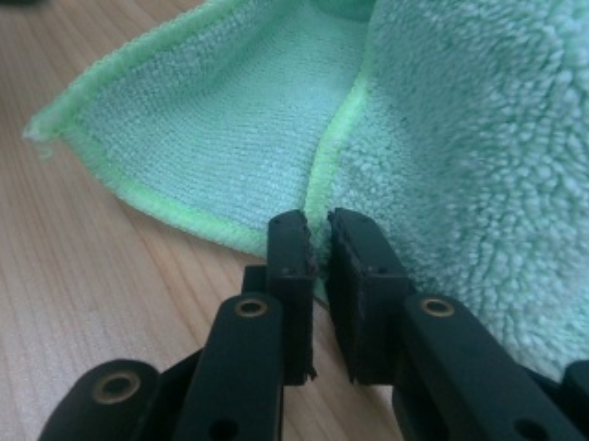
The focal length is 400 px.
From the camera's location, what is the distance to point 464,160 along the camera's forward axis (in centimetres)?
7.8

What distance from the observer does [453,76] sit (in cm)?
7.9

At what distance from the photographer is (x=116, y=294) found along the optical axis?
0.117 metres

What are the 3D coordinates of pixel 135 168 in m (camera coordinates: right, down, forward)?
(-0.042, -0.014, 0.105)

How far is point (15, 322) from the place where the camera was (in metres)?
0.115

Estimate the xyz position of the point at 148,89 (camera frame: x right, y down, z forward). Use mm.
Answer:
(-37, -33, 99)

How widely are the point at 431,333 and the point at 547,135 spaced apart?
0.039m

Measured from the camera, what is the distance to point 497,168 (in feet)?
0.239

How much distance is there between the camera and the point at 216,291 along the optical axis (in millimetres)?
115

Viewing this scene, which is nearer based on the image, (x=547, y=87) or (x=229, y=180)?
(x=547, y=87)

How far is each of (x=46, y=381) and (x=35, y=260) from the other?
3.9 centimetres

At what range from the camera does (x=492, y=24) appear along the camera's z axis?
7.1 centimetres

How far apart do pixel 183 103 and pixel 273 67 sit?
3.7cm

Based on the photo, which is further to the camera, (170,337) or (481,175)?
(170,337)

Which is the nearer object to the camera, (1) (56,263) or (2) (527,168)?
(2) (527,168)

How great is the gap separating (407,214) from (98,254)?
93mm

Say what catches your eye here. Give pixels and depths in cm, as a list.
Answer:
- cloth (464, 118): 7.7 cm

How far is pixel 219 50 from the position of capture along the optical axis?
0.109 m
